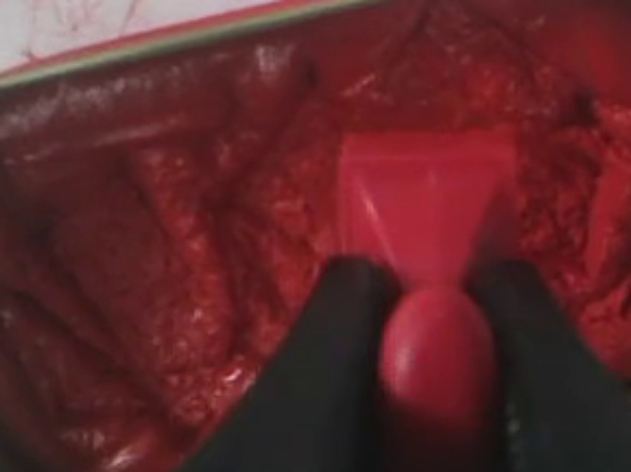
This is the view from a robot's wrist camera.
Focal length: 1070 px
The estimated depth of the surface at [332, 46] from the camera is 16.2 cm.
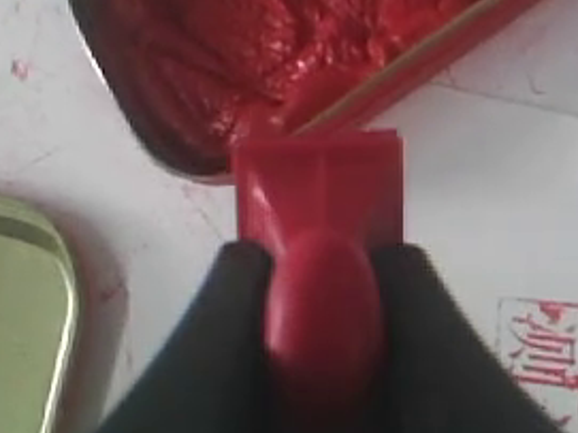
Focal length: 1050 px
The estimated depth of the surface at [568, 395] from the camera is 22.3 cm.
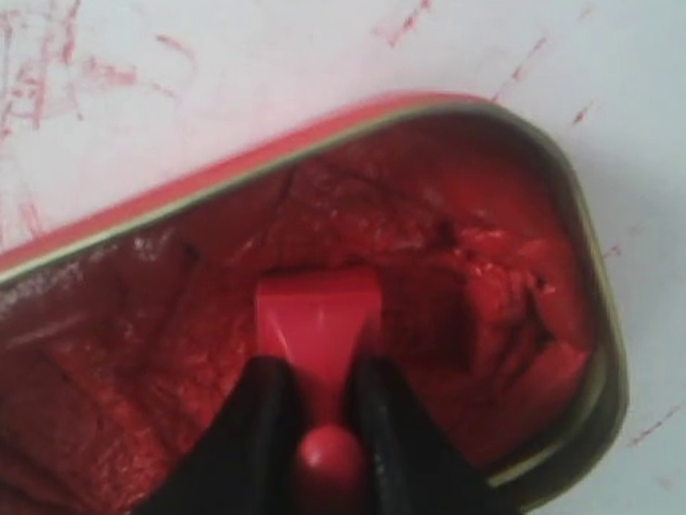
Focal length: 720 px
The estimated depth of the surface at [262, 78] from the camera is 12.1 cm.
